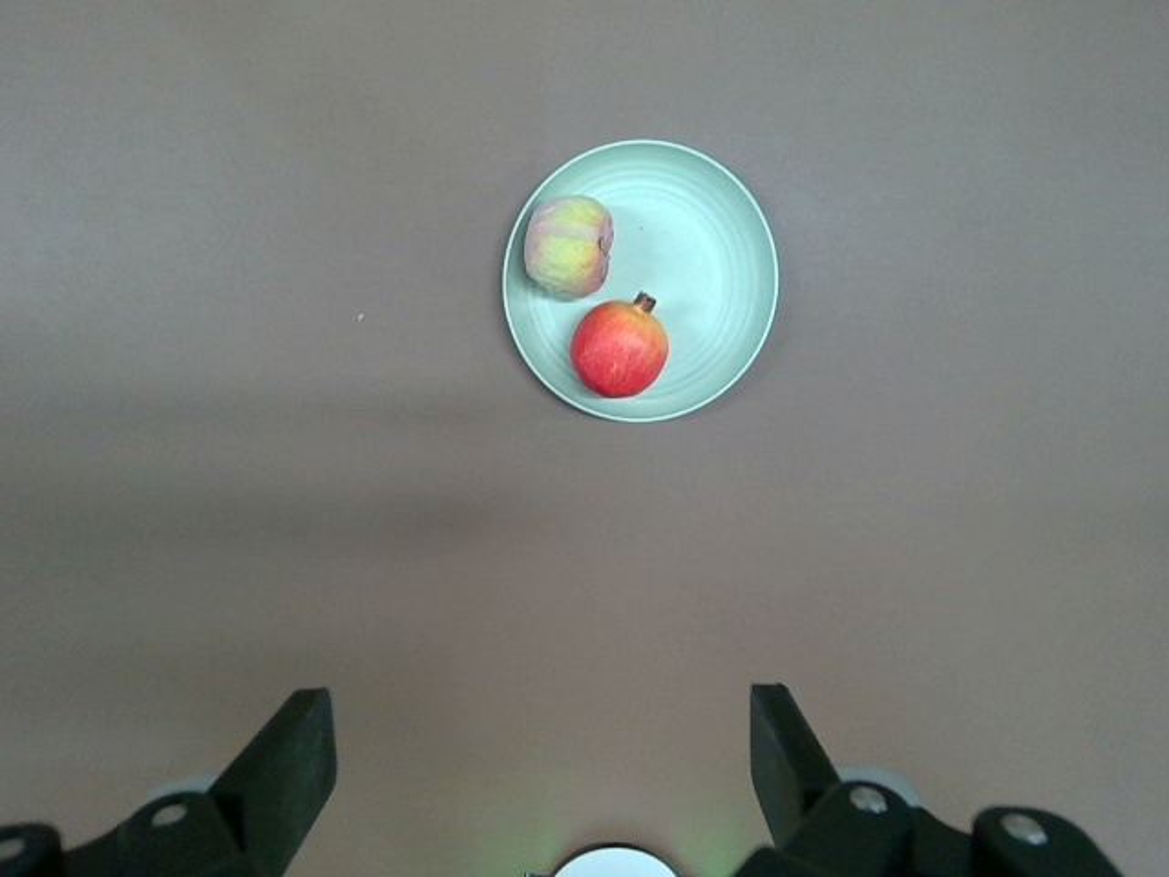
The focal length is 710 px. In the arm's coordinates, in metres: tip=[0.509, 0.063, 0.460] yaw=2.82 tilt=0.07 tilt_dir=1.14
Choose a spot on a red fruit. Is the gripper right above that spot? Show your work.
Red fruit: at (618, 351)
Going straight down, the gripper lands at: (575, 410)
Offset right in the image ≈ 0.034 m
Offset up in the image ≈ 0.056 m
Image right, in the arm's axes = (cos(yaw), sin(yaw)) = (cos(2.82), sin(2.82)) = (-0.949, 0.316)
Image up, in the arm's axes = (-sin(yaw), cos(yaw)) = (-0.316, -0.949)
Move = offset right × image right + offset up × image up = 0.034 × (-0.949, 0.316) + 0.056 × (-0.316, -0.949) = (-0.050, -0.042) m
Target = tip + move = (0.509, 0.063) + (-0.050, -0.042) = (0.459, 0.021) m
Distance to move = √((-0.050)² + (-0.042)²) = 0.065 m
Lined up (within 0.02 m)? 0.065 ≥ 0.02, so no
